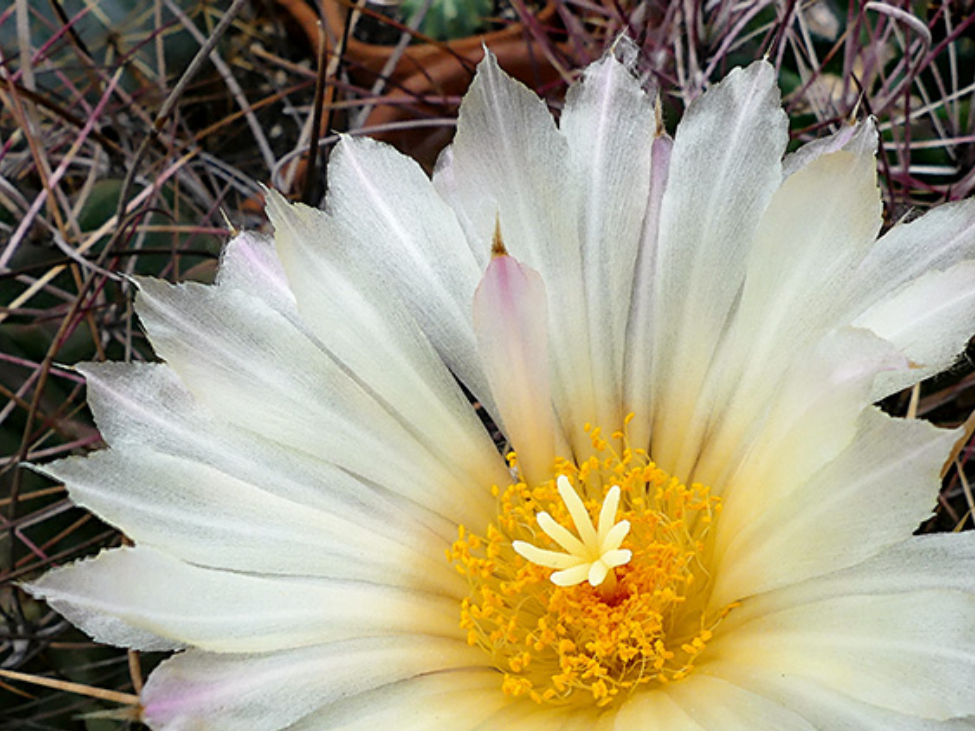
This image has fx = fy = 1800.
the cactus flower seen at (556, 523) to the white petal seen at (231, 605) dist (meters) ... 0.031
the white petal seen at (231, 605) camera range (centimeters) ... 14.8
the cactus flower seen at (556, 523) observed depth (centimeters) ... 16.5
